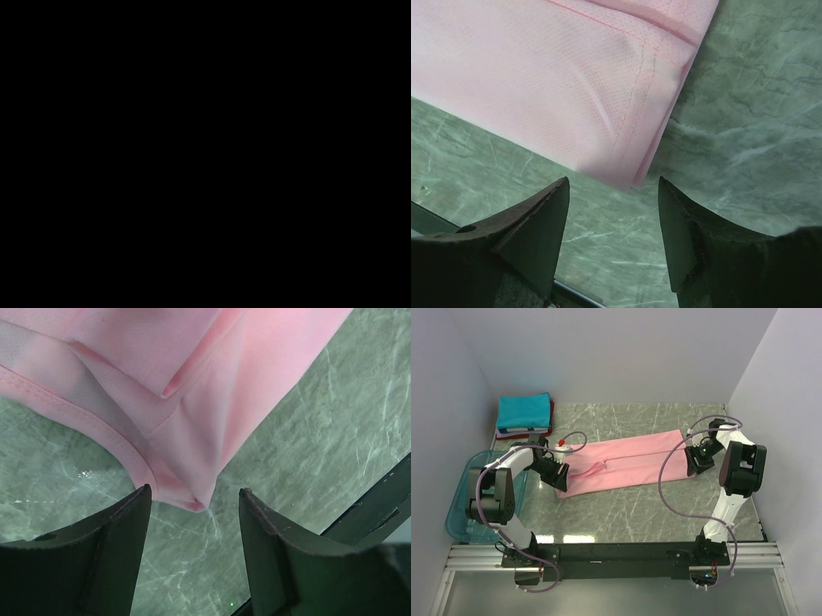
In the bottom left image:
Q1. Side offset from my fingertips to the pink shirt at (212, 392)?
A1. right by 0.010 m

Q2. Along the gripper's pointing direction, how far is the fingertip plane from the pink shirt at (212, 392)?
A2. 0.040 m

